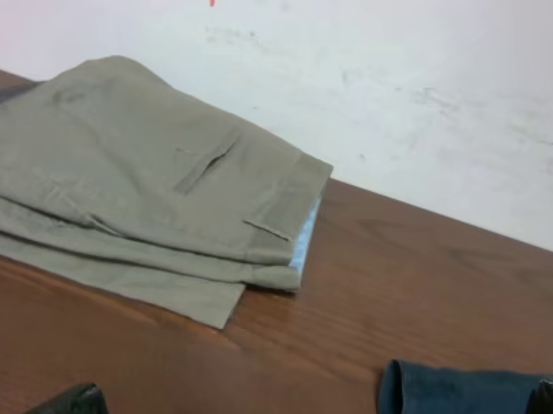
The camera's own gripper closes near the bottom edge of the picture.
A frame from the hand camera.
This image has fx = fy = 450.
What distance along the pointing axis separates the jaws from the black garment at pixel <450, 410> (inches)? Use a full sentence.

The forward offset of the black garment at pixel <450, 410> from the gripper's fingertips along the tool axis is 6.3 in.

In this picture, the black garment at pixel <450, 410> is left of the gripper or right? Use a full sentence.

With the gripper as reference, the black garment at pixel <450, 410> sits to the right.

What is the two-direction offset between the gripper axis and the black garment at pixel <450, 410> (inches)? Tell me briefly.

It's 3.7 in to the right and 6.7 in down.

